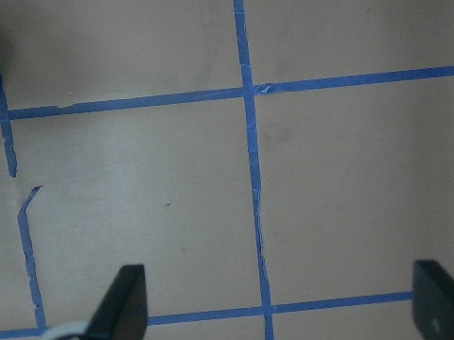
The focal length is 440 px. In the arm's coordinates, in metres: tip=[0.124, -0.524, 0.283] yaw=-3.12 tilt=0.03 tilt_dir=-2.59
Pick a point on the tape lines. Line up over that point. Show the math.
Tape lines: pixel (254, 171)
Going straight down, the gripper lands at: (252, 147)
Error right in the image: about 0.001 m
Error up in the image: about -0.026 m
Image right, in the arm's axes = (cos(yaw), sin(yaw)) = (cos(-3.12), sin(-3.12)) = (-1.000, -0.022)
Image up, in the arm's axes = (-sin(yaw), cos(yaw)) = (0.022, -1.000)
Move = error right * image right + error up * image up = 0.001 * (-1.000, -0.022) + (-0.026) * (0.022, -1.000) = (-0.002, 0.026) m
New position = tip + move = (0.124, -0.524) + (-0.002, 0.026) = (0.122, -0.498) m
Length of the move = sqrt((-0.002)^2 + 0.026^2) = 0.026 m
Already lined up (within 0.02 m)? 0.026 >= 0.02, so no
